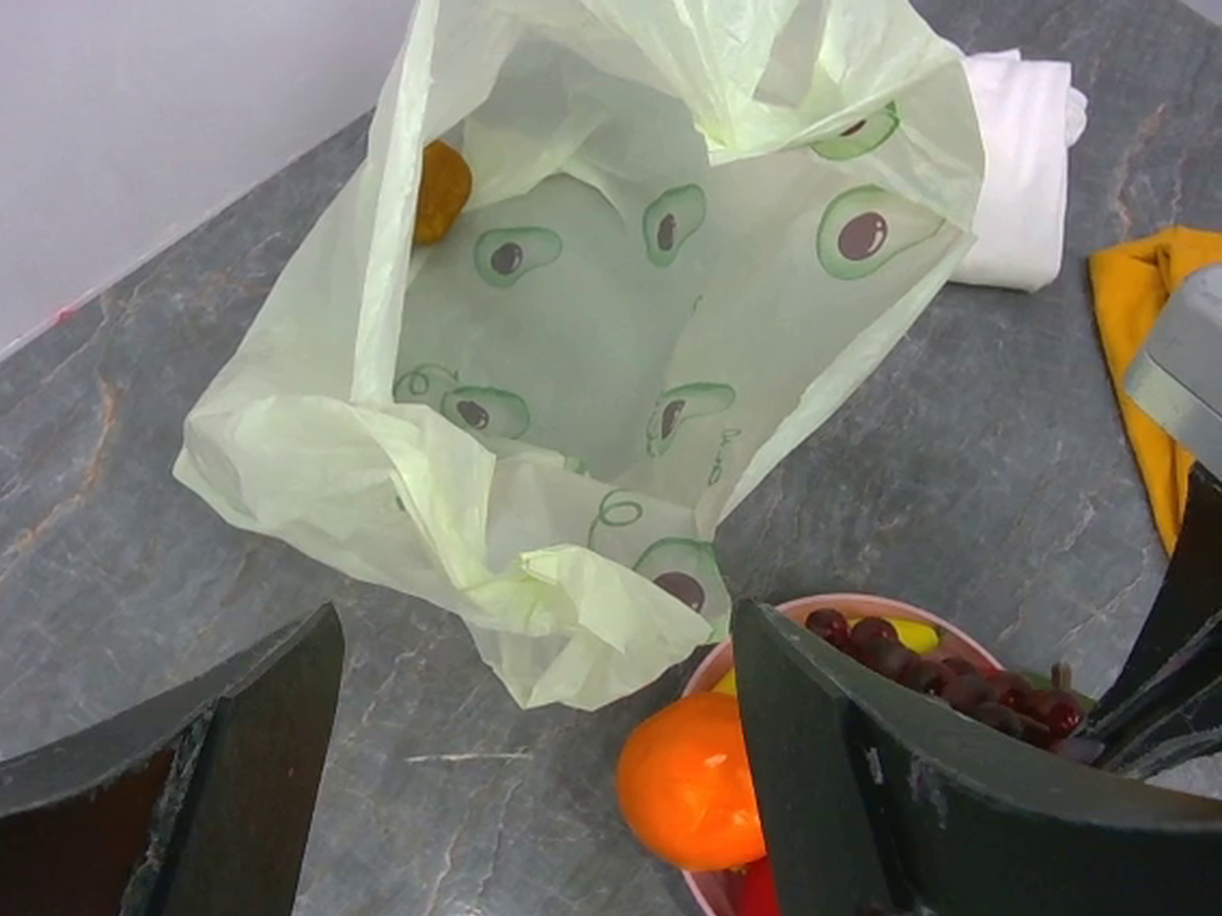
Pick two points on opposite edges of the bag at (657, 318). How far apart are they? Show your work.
Actual size ~ 19.6 cm
Endpoints: (369, 139), (823, 422)
Apparent size = sqrt((823 - 369)**2 + (422 - 139)**2) = 535 px
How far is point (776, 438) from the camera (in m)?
0.314
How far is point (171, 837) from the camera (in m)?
0.082
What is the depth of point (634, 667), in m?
0.237
